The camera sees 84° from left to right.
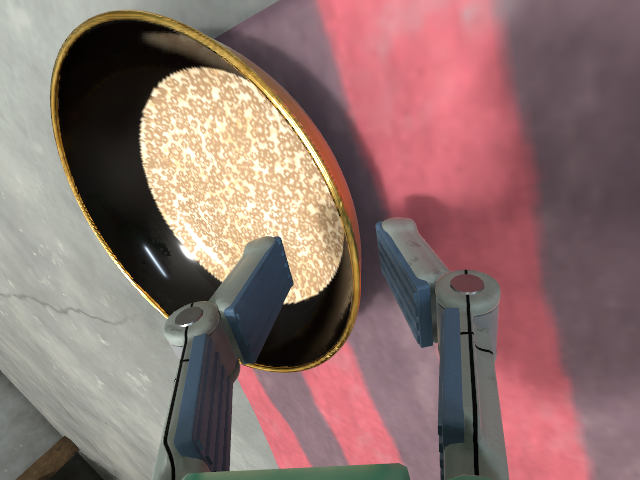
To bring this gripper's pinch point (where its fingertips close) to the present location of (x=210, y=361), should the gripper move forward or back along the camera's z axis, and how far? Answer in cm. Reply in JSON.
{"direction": "back", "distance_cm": 4.1}

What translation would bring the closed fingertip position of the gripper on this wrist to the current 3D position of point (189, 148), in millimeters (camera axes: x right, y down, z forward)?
(-81, -64, 82)

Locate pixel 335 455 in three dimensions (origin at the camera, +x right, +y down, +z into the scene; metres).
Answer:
(0.015, 0.203, 0.332)

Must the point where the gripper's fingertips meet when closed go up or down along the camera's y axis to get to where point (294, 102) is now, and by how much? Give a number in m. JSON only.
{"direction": "up", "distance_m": 0.060}

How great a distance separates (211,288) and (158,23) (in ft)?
0.569

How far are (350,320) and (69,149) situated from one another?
18.6cm

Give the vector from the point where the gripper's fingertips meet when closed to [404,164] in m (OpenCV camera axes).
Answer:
(0.032, -0.043, 0.026)

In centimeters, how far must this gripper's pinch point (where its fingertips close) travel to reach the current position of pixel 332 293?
7.1

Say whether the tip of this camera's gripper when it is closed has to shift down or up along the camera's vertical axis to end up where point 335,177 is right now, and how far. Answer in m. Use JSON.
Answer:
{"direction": "up", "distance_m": 0.033}

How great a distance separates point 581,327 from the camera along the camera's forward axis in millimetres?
152

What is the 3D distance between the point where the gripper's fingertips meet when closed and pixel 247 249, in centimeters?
3.1

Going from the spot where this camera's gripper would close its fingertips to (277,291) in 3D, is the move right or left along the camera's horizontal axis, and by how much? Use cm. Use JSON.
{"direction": "left", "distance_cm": 1.9}

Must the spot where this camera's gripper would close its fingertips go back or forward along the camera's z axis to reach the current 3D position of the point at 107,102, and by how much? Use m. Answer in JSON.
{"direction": "forward", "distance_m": 0.066}

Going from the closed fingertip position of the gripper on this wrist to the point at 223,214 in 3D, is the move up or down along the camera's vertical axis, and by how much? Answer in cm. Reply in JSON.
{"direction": "up", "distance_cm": 2.7}

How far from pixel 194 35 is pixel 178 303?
184 mm

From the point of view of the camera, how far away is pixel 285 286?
0.133 meters

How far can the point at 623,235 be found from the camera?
0.126 metres

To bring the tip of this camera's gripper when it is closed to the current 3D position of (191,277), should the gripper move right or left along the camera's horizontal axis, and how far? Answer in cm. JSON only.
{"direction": "left", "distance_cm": 9.7}

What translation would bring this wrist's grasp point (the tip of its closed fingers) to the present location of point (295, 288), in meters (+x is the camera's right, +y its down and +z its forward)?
(-0.020, 0.020, 0.095)

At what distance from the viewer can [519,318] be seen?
16.4cm
